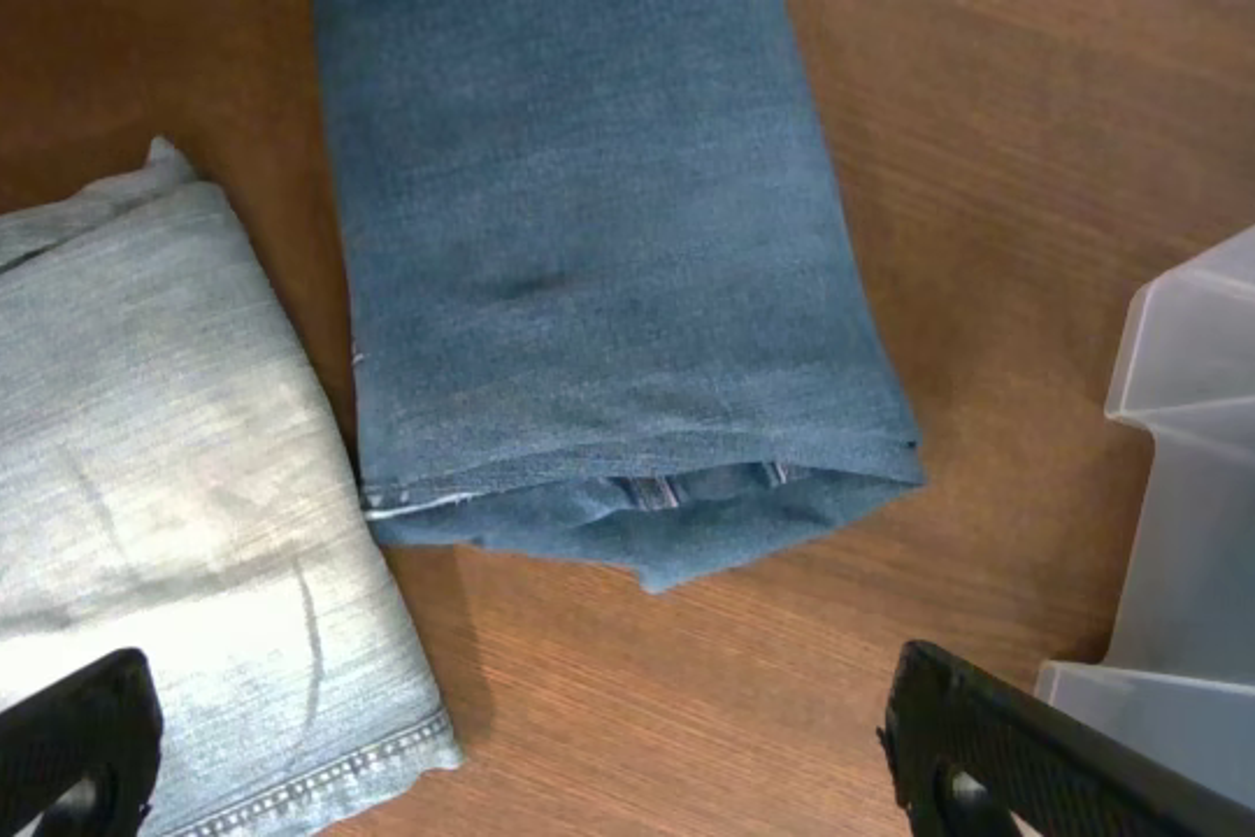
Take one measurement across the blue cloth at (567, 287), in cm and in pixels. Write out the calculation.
True span ≈ 18.2 cm
Endpoints: (354, 309), (851, 258)
Span in the image = √((851 - 354)² + (309 - 258)²) = 500 px
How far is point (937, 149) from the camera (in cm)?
32.9
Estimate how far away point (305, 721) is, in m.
0.265
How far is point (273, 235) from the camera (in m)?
0.324
